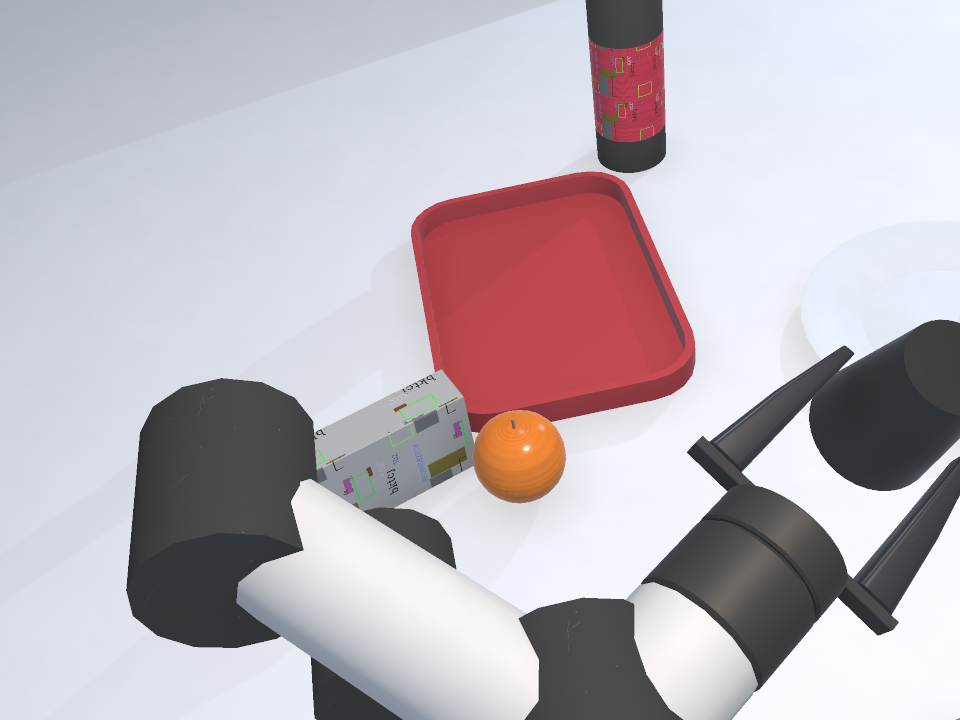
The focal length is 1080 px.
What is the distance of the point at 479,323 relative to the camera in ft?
3.396

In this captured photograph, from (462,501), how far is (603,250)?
1.087ft

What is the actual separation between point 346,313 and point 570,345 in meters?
0.235

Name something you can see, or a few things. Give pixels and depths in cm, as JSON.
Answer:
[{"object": "cup", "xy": [892, 409], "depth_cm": 53.7}]

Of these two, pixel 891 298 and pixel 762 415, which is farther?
pixel 891 298

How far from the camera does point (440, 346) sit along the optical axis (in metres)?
1.020

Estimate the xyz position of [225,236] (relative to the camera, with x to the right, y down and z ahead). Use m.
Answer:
(-0.284, -0.138, 1.201)

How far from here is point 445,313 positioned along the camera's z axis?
105.2cm

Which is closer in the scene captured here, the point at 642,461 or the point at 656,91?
the point at 642,461

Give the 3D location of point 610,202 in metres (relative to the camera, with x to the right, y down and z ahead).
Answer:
(0.138, -0.167, 1.140)

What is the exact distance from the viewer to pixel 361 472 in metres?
0.848

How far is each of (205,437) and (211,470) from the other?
0.072 feet

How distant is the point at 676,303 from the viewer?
0.983 meters

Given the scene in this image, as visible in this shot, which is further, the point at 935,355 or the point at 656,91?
the point at 656,91

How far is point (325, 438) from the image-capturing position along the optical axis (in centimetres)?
84.5

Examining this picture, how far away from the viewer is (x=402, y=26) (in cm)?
149.3

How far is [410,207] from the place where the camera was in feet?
3.904

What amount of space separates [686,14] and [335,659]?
1.143 m
